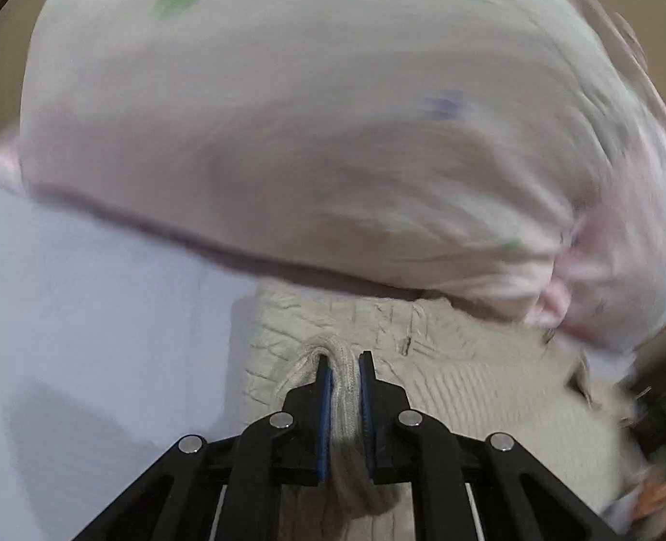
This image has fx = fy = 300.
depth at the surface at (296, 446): 7 cm.
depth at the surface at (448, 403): 15 cm.
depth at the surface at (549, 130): 13 cm.
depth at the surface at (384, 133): 12 cm.
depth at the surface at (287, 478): 6 cm.
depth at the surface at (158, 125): 11 cm.
